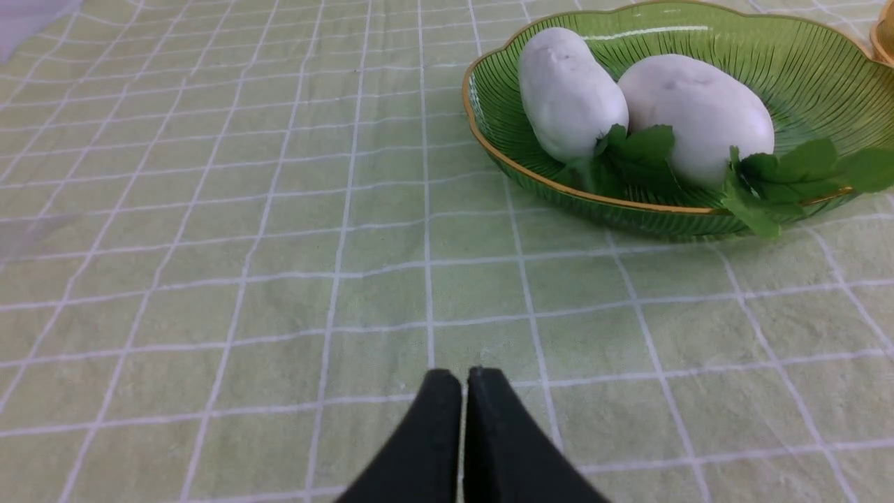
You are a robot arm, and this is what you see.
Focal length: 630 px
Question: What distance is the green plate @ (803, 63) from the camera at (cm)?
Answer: Roughly 40.1cm.

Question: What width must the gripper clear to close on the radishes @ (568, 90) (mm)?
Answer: I'd say 49mm.

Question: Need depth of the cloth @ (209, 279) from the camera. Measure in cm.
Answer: Roughly 32.7cm from the viewpoint.

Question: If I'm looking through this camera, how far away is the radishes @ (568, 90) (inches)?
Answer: About 13.4in from the camera.

